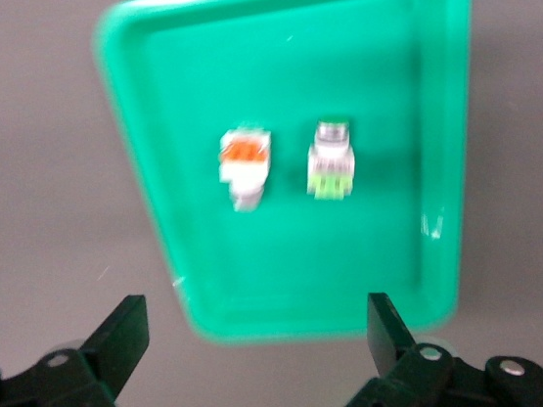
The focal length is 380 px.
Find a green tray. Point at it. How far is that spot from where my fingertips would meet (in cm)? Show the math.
Where the fingertips would meet: pixel (259, 319), depth ≈ 16.4 cm
Green tray: pixel (361, 40), depth ≈ 29.2 cm
Forward = object depth - fingertip depth = 29.2 - 16.4 = 12.8 cm
Right of the fingertips ≈ 7.1 cm
Down from the fingertips ≈ -16.7 cm
Distance = √(forward² + right² + down²) = √(12.8² + 7.1² + (-16.7)²) = 22.2 cm
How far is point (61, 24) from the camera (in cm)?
30.2
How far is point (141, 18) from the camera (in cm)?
27.8
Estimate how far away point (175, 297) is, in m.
0.42
